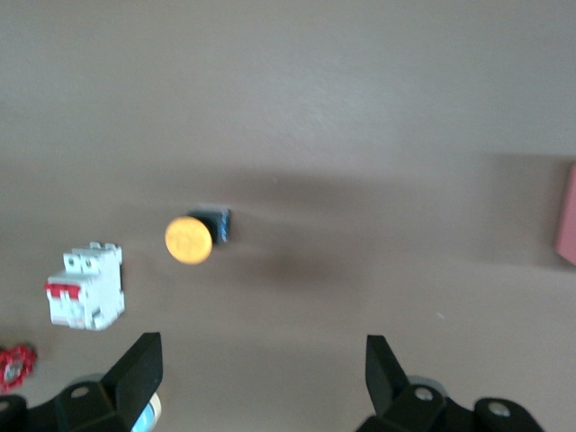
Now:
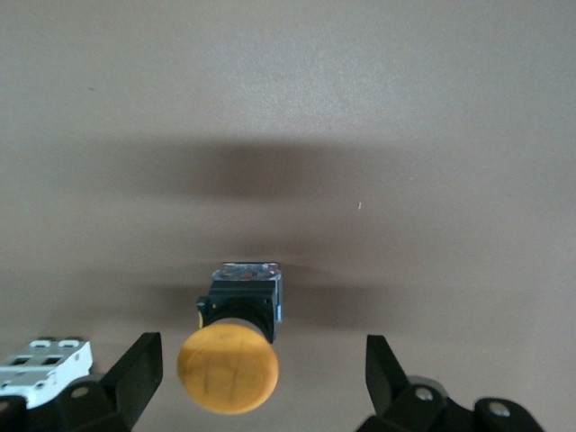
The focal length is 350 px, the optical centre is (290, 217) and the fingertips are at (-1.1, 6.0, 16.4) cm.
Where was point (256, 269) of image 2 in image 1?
[214, 211]
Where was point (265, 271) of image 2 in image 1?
[219, 212]
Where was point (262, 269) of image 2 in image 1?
[217, 211]
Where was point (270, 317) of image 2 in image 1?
[215, 227]
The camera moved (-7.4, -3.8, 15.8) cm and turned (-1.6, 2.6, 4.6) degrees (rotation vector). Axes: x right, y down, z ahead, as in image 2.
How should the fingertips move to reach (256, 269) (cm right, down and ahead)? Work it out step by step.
Same point in image 1: (214, 211)
Lens distortion: small
Corrected for the turn = (214, 211) rotated by (1.6, -2.6, -4.6) degrees = (197, 208)
Shift in y = 208 - 269 = -61 px
Pixels from centre = 208 - 217 = -9 px
Depth = (focal length · move down - pixels from centre · move ahead) / shift = (350 · (-3.8) - (-9) · 15.8) / (-61) = (-1330 - (-142.2)) / (-61) = -1187.8 / (-61) = 19.5 cm
Right of the camera = (x - centre x) · depth / focal length = (256 - 290) · 19.5 / 350 = -1.9 cm
Down from the camera = (y - centre y) · depth / focal length = (269 - 217) · 19.5 / 350 = 2.9 cm
From the fingertips = (right, down, depth) - fingertips = (-1.9, 2.9, 19.5) - (-1.1, 6.0, 16.4) = (-0.8, -3.1, 3.1) cm
Would the fingertips close on that exact spot? no
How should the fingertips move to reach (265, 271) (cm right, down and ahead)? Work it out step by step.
Same point in image 1: (219, 212)
Lens distortion: small
Corrected for the turn = (219, 212) rotated by (1.6, -2.6, -4.6) degrees = (202, 209)
Shift in x = 202 - 265 = -63 px
Pixels from centre = 202 - 290 = -88 px
Depth = (focal length · move right - pixels from centre · move ahead) / shift = (350 · (-7.4) - (-88) · 15.8) / (-63) = (-2590 - (-1390.4)) / (-63) = -1199.6 / (-63) = 19.0 cm
Right of the camera = (x - centre x) · depth / focal length = (265 - 290) · 19.0 / 350 = -1.4 cm
Down from the camera = (y - centre y) · depth / focal length = (271 - 217) · 19.0 / 350 = 2.9 cm
From the fingertips = (right, down, depth) - fingertips = (-1.4, 2.9, 19.0) - (-1.1, 6.0, 16.4) = (-0.3, -3.1, 2.6) cm
Would the fingertips close on that exact spot? no
